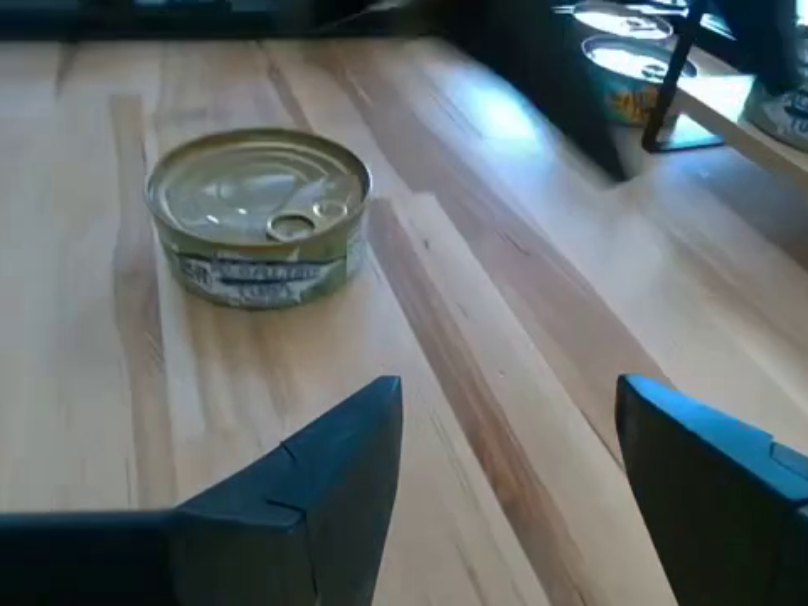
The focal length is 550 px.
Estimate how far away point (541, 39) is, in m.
0.142
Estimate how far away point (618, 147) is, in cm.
15.1
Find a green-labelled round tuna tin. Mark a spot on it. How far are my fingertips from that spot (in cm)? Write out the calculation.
Where the fingertips would meet: pixel (517, 397), depth ≈ 10.9 cm
Green-labelled round tuna tin: pixel (258, 191), depth ≈ 22.0 cm
Forward = object depth − fingertip depth = 22.0 − 10.9 = 11.1 cm
Right of the fingertips ≈ -9.4 cm
Down from the fingertips ≈ -6.4 cm
Total distance = √(forward² + right² + down²) = √(11.1² + (-9.4)² + (-6.4)²) = 15.9 cm
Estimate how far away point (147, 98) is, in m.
0.322
